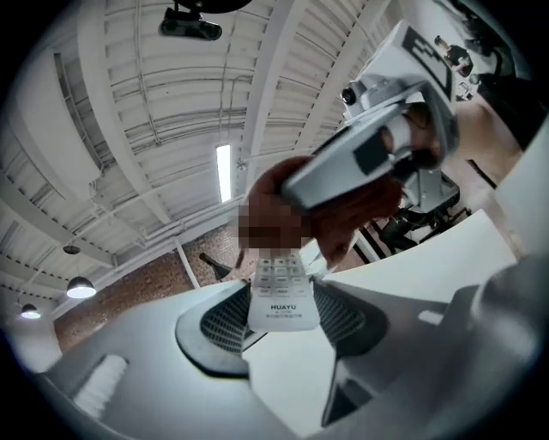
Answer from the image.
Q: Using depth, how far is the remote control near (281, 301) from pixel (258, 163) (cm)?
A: Roughly 321.5 cm
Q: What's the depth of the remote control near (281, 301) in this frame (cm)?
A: Roughly 8.5 cm
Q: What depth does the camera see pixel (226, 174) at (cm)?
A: Roughly 187.8 cm
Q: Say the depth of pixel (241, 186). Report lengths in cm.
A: Roughly 304.7 cm
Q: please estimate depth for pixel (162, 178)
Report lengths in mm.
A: Roughly 1720 mm
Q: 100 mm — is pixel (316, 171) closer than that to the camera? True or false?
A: True
